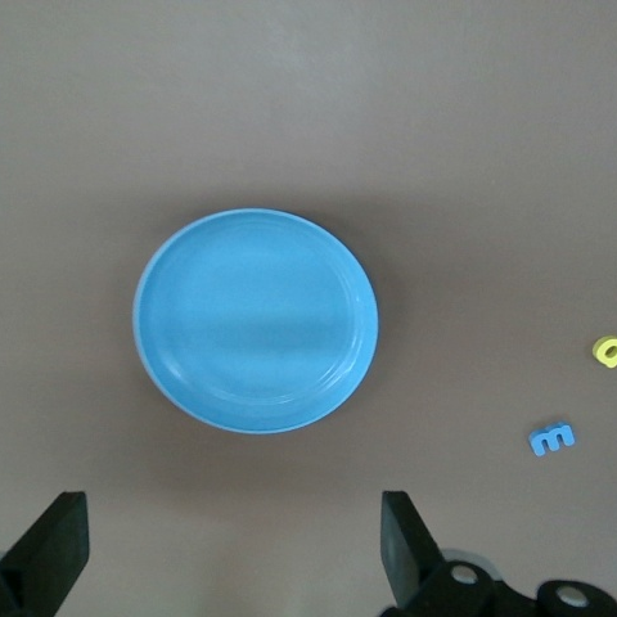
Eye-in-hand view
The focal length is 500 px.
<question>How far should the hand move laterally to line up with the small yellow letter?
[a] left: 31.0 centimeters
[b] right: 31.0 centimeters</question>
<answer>[b]</answer>
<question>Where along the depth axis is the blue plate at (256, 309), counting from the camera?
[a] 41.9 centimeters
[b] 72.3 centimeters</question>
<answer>[a]</answer>
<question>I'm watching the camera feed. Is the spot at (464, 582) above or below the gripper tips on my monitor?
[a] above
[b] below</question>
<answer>[b]</answer>
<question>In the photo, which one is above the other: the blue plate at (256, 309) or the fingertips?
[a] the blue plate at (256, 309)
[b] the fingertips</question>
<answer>[a]</answer>
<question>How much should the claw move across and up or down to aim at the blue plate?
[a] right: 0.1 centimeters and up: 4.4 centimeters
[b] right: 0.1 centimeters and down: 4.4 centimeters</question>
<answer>[a]</answer>
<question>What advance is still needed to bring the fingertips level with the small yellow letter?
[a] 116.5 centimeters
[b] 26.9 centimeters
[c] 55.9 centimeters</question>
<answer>[b]</answer>
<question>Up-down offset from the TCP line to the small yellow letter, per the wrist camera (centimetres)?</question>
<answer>Up: 0.7 centimeters</answer>
